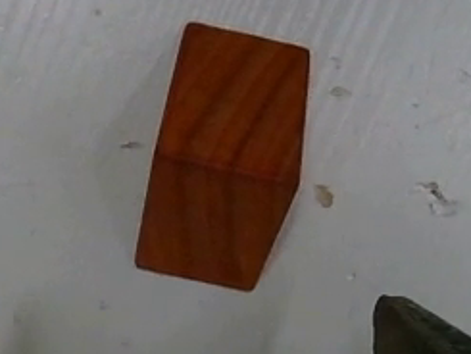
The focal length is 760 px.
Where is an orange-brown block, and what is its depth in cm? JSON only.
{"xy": [225, 166], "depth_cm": 14.8}
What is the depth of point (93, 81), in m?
0.172
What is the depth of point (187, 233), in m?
0.166
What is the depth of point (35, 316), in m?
0.180
